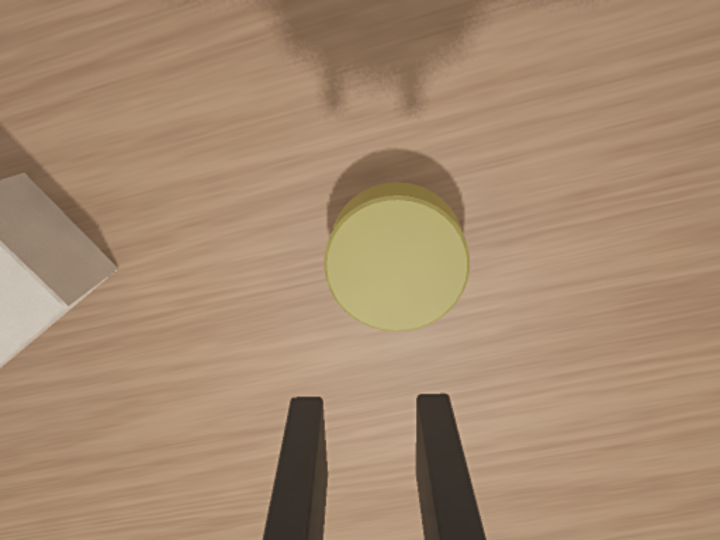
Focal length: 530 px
Not the pixel distance, the real one: how far is the cylinder at (397, 258) from pixel (419, 236)? Tell me briefly.

Straight line: 0.011m.

What's the 3D distance pixel (342, 193) to pixel (473, 203)? Tell me briefly.

Close to 0.049m.

At what distance from the camera does pixel (613, 104) appear? Tell me briefly.

Depth: 0.182m.

Distance of pixel (267, 159) relative to pixel (467, 331)? Tell me briefly.

Close to 0.105m.

From the camera, how far is the cylinder at (397, 258)? Tell me briefly.

Somewhere near 0.183m.

How far is pixel (613, 104) from pixel (339, 116)? Tell me briefly.

Around 0.095m, point to point.

Please compare pixel (419, 236) and pixel (467, 331) and say which is nearer to the camera. Tell me briefly.

Pixel (419, 236).

